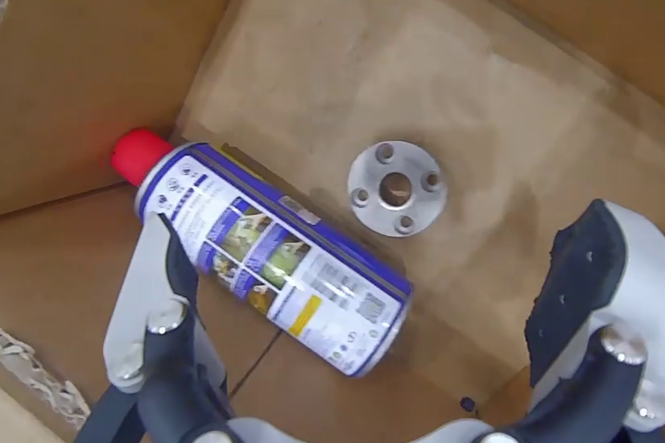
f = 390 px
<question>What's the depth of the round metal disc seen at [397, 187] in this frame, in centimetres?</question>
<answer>It's about 22.4cm away.</answer>
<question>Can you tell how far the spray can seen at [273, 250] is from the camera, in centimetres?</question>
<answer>The depth is 20.3cm.</answer>
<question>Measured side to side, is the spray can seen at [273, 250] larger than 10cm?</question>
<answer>no</answer>
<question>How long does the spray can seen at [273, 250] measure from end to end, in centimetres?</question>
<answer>My estimate is 19.8cm.</answer>
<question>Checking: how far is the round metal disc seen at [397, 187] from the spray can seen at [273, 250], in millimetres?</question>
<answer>It comes to 77mm.</answer>
